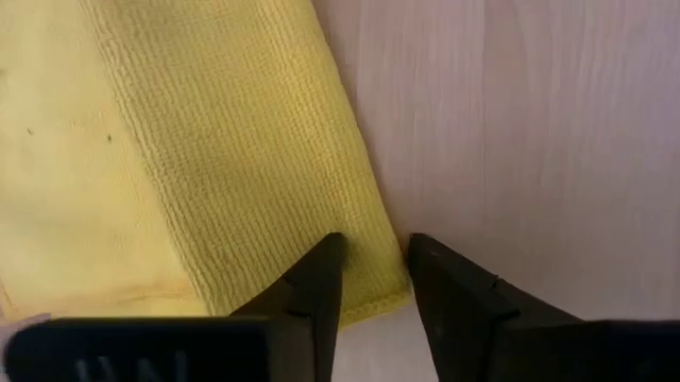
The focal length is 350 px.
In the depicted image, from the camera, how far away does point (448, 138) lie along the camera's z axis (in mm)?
92

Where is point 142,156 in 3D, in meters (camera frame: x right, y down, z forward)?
(-0.059, -0.011, 0.100)

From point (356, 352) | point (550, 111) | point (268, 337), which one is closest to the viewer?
point (268, 337)

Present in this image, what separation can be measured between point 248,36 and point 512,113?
7.7 centimetres

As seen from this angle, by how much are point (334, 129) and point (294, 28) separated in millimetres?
32

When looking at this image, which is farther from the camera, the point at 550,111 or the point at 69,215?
the point at 69,215

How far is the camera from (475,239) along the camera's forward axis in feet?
0.304

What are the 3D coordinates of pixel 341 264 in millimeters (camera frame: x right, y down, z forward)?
(0, 20, 98)

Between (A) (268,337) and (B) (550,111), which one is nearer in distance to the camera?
(A) (268,337)

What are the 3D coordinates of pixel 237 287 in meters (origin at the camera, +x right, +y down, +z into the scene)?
(-0.031, 0.028, 0.103)

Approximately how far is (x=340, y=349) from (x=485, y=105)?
85 mm

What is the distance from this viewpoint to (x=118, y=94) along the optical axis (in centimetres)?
9.9

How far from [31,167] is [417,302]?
0.146 metres

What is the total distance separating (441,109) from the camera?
0.300 ft

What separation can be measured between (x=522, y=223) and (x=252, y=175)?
76 millimetres

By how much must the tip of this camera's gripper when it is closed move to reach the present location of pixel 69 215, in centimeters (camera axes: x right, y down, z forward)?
(-11.1, -1.1, 1.7)

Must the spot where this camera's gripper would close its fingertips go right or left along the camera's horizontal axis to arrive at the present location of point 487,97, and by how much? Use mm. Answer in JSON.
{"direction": "right", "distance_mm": 27}

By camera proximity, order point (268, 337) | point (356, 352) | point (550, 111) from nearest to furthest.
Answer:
point (268, 337)
point (550, 111)
point (356, 352)

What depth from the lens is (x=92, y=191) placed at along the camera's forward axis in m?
0.121

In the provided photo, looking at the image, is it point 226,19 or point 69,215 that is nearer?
point 226,19

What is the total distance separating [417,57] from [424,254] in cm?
5.2

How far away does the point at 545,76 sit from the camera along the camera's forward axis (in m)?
0.083

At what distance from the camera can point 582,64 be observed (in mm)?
80

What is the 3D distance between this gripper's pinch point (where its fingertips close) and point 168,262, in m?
0.069

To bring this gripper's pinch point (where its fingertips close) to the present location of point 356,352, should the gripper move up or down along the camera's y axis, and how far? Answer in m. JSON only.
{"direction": "down", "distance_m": 0.031}

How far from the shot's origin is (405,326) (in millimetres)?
103

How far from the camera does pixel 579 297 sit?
0.282 feet
